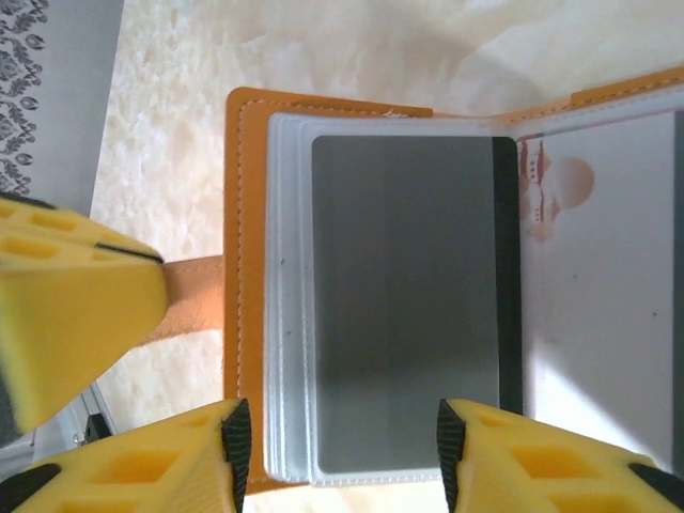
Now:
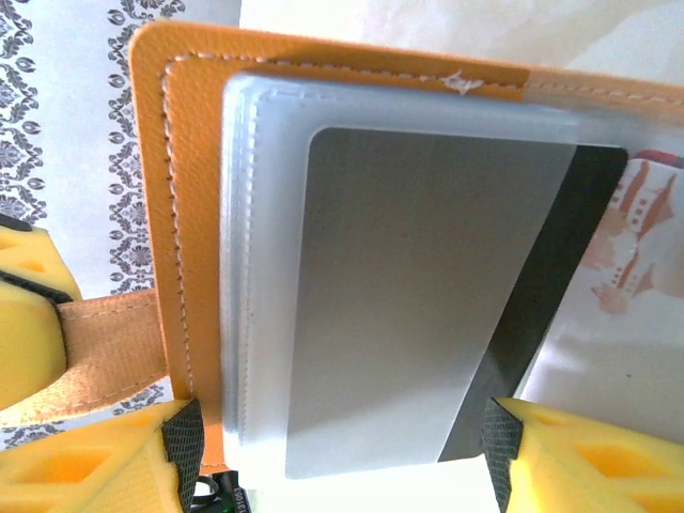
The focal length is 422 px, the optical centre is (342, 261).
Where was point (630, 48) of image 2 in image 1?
[509, 50]
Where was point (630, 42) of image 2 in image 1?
[509, 46]
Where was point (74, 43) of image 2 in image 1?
out of view
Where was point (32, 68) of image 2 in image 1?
out of view
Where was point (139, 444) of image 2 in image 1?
on the gripper
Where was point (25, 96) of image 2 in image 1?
out of view
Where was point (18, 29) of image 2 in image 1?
out of view
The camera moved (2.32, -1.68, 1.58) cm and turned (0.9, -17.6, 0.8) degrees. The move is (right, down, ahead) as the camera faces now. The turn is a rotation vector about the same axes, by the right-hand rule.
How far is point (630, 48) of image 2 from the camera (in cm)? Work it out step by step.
Same point in image 1: (509, 50)
Lens distortion: small
Without the rotation = (509, 50) rotated by (-0.9, 17.6, -0.8) degrees = (680, 14)
Shift in x = 680 - 630 = 50 px
Pixels from centre = 680 - 342 = 338 px
Depth = (focal length · move right - pixels from centre · move ahead) / shift = (422 · 2.32 - 338 · 1.58) / 50 = (979.04 - 534.04) / 50 = 445 / 50 = 8.9 cm
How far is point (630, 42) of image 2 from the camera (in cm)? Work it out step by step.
Same point in image 1: (509, 46)
Lens distortion: small
Without the rotation = (509, 46) rotated by (-0.9, 17.6, -0.8) degrees = (680, 9)
Shift in x = 680 - 630 = 50 px
Pixels from centre = 680 - 342 = 338 px
Depth = (focal length · move right - pixels from centre · move ahead) / shift = (422 · 2.32 - 338 · 1.58) / 50 = (979.04 - 534.04) / 50 = 445 / 50 = 8.9 cm
